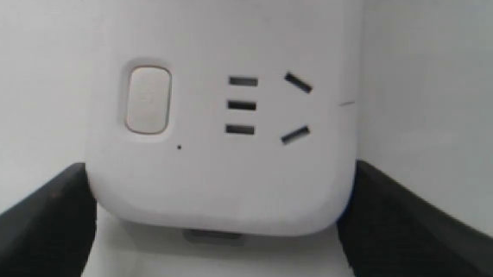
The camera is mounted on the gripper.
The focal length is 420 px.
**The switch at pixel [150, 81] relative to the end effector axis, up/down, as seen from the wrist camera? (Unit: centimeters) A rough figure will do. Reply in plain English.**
Moving 4 centimeters up aligns it.

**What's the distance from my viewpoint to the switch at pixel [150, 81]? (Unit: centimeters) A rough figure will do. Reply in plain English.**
Roughly 11 centimeters.

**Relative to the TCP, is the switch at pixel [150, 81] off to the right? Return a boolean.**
false

